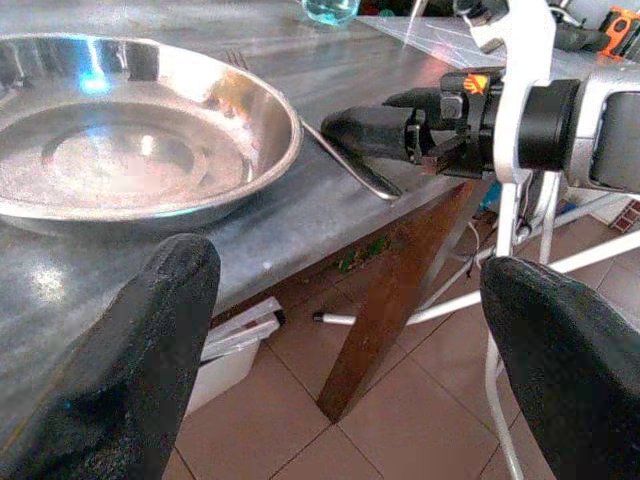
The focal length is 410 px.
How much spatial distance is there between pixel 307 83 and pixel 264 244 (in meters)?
0.200

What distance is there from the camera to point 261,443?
2.599 ft

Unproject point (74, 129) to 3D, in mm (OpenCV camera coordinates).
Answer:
(-125, -54, 203)

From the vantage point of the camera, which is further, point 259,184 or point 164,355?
point 259,184

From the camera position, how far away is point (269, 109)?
235 mm

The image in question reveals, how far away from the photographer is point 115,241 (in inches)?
6.34

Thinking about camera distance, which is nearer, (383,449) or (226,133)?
(226,133)

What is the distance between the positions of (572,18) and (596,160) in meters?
0.984

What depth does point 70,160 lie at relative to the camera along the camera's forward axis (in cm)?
18.9

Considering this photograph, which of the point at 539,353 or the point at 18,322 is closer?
the point at 539,353

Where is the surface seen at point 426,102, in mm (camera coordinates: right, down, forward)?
(62, -81, 242)

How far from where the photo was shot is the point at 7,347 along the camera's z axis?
0.122m

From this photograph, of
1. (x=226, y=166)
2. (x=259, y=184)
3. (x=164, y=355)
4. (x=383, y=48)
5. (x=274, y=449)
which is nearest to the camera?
(x=164, y=355)

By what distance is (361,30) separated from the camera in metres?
0.507

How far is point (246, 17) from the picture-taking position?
1.464 ft

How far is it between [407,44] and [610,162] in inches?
15.34

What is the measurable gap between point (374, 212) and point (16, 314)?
0.518 ft

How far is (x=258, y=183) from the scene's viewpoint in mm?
162

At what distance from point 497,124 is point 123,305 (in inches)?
7.66

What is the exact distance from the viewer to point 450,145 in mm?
212

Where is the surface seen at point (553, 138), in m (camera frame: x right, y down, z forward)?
(0.113, -0.048, 0.197)

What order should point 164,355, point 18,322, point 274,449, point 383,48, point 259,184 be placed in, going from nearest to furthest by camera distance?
point 164,355, point 18,322, point 259,184, point 383,48, point 274,449

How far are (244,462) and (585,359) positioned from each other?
82.8cm
